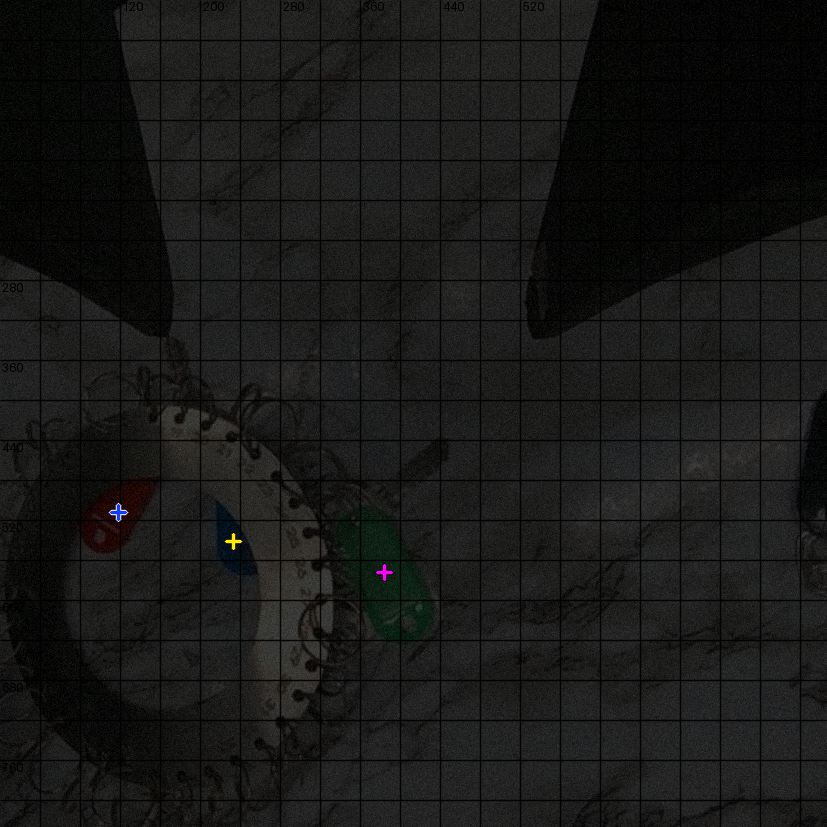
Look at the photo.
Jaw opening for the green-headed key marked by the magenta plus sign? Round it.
In reality, the green-headed key marked by the magenta plus sign is 2 centimeters wide.

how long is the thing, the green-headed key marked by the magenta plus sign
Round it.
Taking its longest dimension, the green-headed key marked by the magenta plus sign measures about 5 centimeters.

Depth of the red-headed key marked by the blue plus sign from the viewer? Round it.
Looking through the camera, the red-headed key marked by the blue plus sign is about 26 centimeters away.

